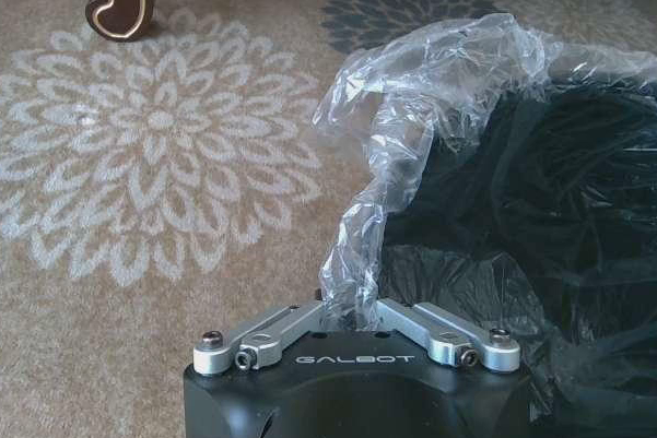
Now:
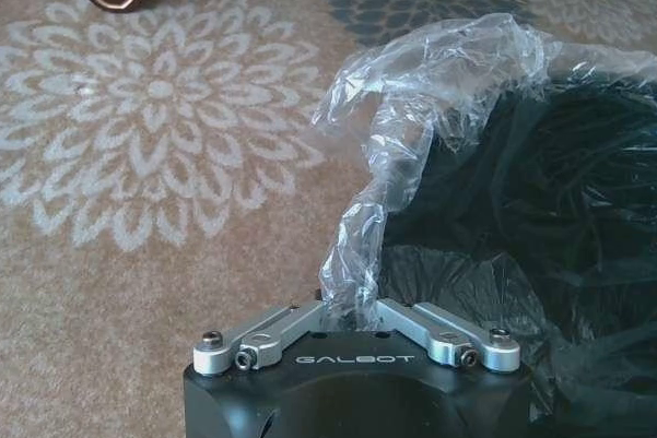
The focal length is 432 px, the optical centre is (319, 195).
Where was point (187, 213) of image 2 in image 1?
[184, 248]
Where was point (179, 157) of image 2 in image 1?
[178, 190]
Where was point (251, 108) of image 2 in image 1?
[250, 141]
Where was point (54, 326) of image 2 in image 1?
[48, 362]
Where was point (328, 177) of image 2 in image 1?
[324, 212]
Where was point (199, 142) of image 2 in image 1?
[198, 175]
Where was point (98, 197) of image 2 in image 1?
[96, 230]
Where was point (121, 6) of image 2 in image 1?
[125, 35]
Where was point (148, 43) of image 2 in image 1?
[149, 72]
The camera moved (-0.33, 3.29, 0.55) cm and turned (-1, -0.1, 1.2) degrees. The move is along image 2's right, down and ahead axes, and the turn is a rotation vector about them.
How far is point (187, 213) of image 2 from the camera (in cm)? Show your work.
Match in image 1: (184, 248)
Lens distortion: small
Corrected for the turn = (184, 248) rotated by (1, 0.1, -1.2) degrees = (186, 243)
Shift in y = 243 − 213 = 30 px
Pixels from centre = 243 − 195 = 48 px
Depth = (focal length × move down − pixels from centre × move ahead) ÷ shift = (432 × 3.29 − 48 × 0.55) ÷ 30 = (1421.28 − 26.4) ÷ 30 = 1394.88 ÷ 30 = 46.5 cm
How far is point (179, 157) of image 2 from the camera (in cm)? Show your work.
Match in image 1: (178, 190)
Lens distortion: small
Corrected for the turn = (178, 190) rotated by (1, 0.1, -1.2) degrees = (179, 185)
Shift in y = 185 − 157 = 28 px
Pixels from centre = 185 − 195 = -10 px
Depth = (focal length × move down − pixels from centre × move ahead) ÷ shift = (432 × 3.29 − (-10) × 0.55) ÷ 28 = (1421.28 − (-5.5)) ÷ 28 = 1426.78 ÷ 28 = 51.0 cm
